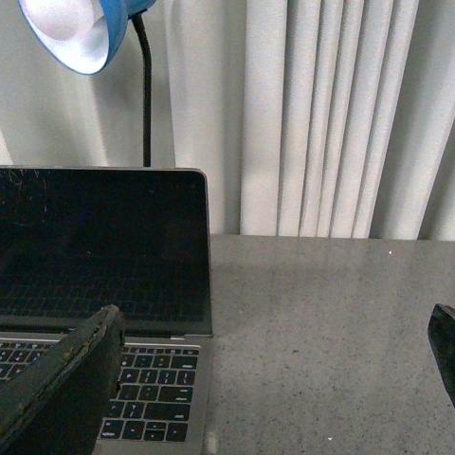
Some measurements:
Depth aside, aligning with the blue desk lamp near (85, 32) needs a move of 151 millimeters left and 56 millimeters up.
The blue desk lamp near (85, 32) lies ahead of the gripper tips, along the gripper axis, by 319 millimeters.
